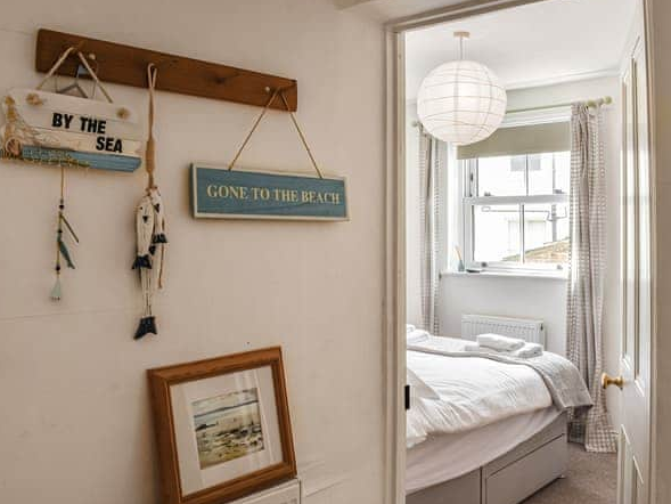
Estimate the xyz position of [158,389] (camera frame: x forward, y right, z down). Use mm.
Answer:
(1213, -360, 280)

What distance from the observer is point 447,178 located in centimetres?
522

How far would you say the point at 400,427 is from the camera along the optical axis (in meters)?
1.80

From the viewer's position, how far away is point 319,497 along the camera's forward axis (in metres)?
1.57

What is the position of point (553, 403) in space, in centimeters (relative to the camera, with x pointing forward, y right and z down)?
(339, 124, 86)

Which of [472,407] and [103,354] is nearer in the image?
[103,354]

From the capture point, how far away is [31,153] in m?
1.04

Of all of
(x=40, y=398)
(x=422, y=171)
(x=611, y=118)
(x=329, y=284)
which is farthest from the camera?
(x=422, y=171)

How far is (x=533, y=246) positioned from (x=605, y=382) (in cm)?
314

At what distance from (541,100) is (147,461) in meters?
4.18

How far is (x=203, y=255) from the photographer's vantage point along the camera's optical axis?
4.35 feet

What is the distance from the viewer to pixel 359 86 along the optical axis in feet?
5.52

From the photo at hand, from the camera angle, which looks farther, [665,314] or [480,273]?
[480,273]

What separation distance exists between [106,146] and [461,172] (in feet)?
14.5

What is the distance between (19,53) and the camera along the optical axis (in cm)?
105

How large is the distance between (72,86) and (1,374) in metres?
0.53

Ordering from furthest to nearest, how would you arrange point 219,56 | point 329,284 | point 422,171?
point 422,171 → point 329,284 → point 219,56

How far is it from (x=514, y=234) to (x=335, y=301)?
3675mm

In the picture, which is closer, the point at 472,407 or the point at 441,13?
the point at 441,13

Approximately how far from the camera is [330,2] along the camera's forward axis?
1.59 m

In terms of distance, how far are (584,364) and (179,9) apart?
3.92 m

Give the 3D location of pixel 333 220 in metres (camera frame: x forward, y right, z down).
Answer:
(1.58, -0.01, -0.08)

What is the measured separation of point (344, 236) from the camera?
165 cm
